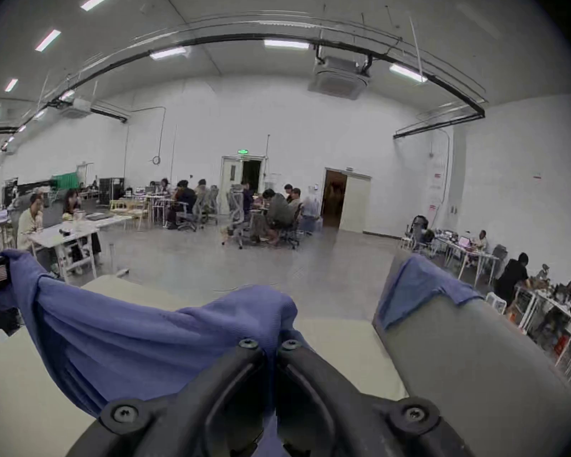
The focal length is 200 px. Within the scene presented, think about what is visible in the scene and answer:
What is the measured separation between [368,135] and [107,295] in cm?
774.0

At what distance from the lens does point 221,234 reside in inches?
178.03

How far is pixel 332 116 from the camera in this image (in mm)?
6235

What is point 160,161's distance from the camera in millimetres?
6424

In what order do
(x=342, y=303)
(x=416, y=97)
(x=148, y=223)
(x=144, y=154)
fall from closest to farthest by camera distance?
(x=342, y=303)
(x=148, y=223)
(x=416, y=97)
(x=144, y=154)

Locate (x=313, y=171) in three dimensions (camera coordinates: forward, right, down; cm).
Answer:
(662.7, 94.4, -191.6)

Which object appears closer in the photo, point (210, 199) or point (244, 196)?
point (244, 196)

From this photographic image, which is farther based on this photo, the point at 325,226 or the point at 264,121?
the point at 325,226

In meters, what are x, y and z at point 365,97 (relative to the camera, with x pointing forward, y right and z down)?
(6.042, 2.919, -4.730)

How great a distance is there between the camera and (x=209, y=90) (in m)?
5.954

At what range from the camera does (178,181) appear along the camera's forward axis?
660.1 cm

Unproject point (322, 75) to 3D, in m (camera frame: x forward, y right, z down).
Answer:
(2.842, 0.690, -2.647)

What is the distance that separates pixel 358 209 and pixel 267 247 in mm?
4218

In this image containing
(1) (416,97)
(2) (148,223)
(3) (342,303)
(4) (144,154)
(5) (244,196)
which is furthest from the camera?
(4) (144,154)

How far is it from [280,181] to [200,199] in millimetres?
2938

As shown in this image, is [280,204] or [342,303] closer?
[342,303]

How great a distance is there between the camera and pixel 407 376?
2.017ft

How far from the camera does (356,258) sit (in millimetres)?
4254

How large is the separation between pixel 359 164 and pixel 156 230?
6.493 meters

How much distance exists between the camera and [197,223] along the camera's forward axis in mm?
4742

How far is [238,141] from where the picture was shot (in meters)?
6.390

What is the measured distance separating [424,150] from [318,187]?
4.643 meters

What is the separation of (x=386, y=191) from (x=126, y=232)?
798.9cm
